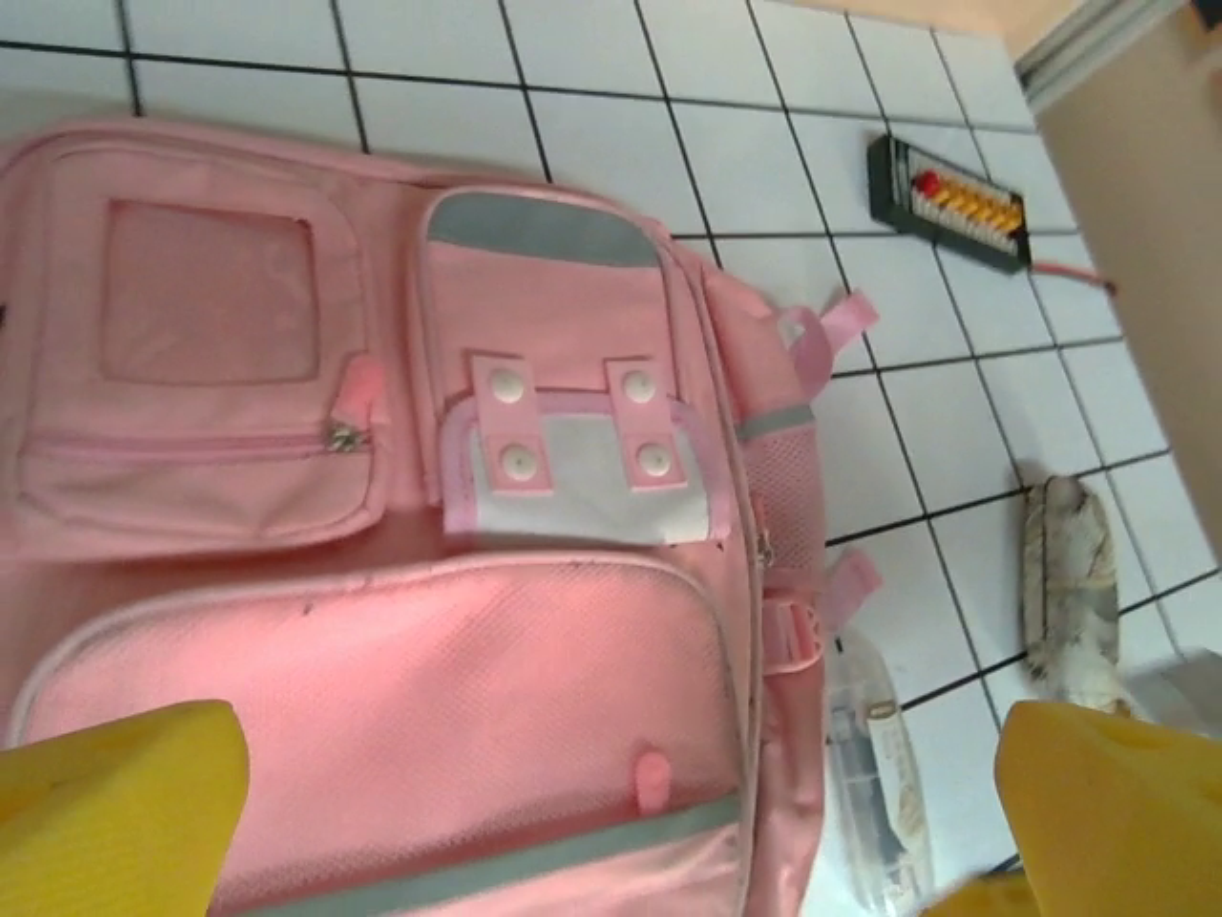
How wide do my fingers need to spread to hold the pink strap buckle at pixel (506, 402)? Give it in inches. Leave out the unit. 1.0
How long is the grey reflective strip at pixel (506, 224) please? Give it in inches. Leave out the unit. 4.1
Could you tell me how far apart the smooth grey strip at pixel (774, 421) and the grey reflective strip at pixel (506, 224) really are? Give it in inches. Leave out the unit. 6.2
Camera-to-pink strap buckle at pixel (506, 402) range? Give it in inches. Leave out the unit. 11.5
Say the depth of the backpack. Give it in inches. Leave out the unit. 11.0
